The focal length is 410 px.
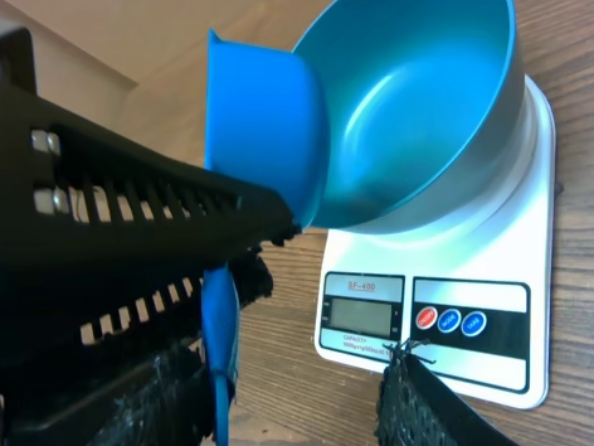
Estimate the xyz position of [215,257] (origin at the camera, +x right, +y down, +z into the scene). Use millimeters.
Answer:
(-18, 8, 93)

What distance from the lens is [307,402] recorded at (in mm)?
307

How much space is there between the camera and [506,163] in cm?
20.4

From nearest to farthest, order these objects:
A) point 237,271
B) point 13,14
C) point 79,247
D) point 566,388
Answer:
1. point 79,247
2. point 237,271
3. point 566,388
4. point 13,14

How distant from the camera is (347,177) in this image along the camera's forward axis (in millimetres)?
295

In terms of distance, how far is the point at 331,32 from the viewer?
0.906 feet

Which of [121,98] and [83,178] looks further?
[121,98]

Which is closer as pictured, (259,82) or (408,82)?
(259,82)

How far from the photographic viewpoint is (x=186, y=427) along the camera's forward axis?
7.7cm

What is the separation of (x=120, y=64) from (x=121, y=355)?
87.7cm

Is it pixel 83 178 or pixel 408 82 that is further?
pixel 408 82

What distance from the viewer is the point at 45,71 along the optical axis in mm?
838

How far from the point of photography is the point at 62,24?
29.46 inches

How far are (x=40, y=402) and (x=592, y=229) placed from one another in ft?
0.830

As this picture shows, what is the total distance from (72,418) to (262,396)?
0.908ft

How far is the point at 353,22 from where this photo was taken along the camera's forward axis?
0.271 metres

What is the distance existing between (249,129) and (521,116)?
0.502 ft

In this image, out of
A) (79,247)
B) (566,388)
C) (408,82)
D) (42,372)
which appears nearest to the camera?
(79,247)

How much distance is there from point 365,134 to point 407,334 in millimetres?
144

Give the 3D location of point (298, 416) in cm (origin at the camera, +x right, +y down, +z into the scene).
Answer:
(0.2, 14.6, 30.9)

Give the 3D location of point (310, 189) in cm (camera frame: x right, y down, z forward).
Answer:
(0.4, -1.1, 13.3)

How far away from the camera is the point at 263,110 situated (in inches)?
5.00

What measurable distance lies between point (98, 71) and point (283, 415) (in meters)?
0.856
